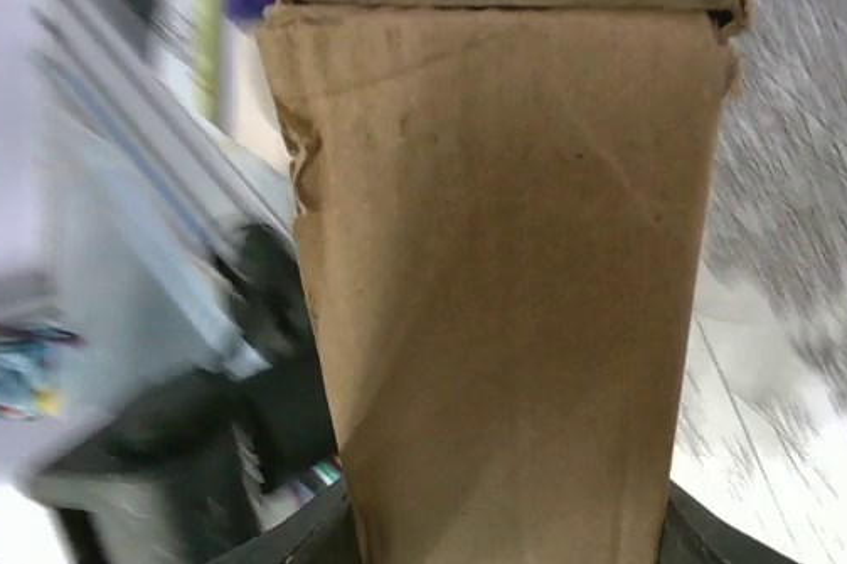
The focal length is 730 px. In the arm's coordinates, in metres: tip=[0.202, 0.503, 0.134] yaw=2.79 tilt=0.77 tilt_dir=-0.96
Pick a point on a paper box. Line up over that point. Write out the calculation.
Paper box: pixel (499, 98)
Spot straight below the gripper: (748, 304)
Offset right in the image ≈ 0.026 m (measured in the arm's xy plane; from this camera angle, the point appears left of the landing spot)
Offset up in the image ≈ 0.075 m
Image right, in the arm's axes = (cos(yaw), sin(yaw)) = (cos(2.79), sin(2.79)) = (-0.939, 0.344)
Image up, in the arm's axes = (-sin(yaw), cos(yaw)) = (-0.344, -0.939)
Move = offset right * image right + offset up * image up = 0.026 * (-0.939, 0.344) + 0.075 * (-0.344, -0.939) = (-0.050, -0.061) m
Goal = tip + move = (0.202, 0.503) + (-0.050, -0.061) = (0.152, 0.442) m
Distance to move = sqrt((-0.050)^2 + (-0.061)^2) = 0.079 m
Lined up before the move (within 0.02 m)? 0.079 >= 0.02, so no
